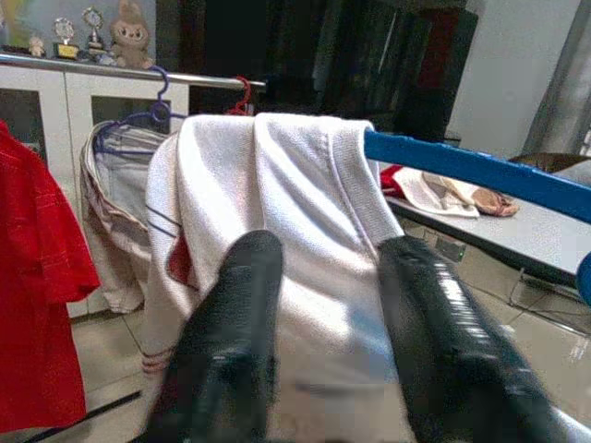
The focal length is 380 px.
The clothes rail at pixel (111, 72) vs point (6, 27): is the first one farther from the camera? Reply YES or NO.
NO.
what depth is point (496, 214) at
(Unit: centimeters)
79.8 centimeters.
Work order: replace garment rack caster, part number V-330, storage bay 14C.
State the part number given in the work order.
V-330
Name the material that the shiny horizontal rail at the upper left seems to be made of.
Metal
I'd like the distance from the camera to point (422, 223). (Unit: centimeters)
74.5 centimeters.
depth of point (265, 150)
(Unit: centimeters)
13.1 centimeters.
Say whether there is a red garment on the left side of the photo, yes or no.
Yes, a red garment is on the left side.
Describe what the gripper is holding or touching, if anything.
The gripper's fingers are apart in front of a white garment, and it isn't clear whether they are touching it.
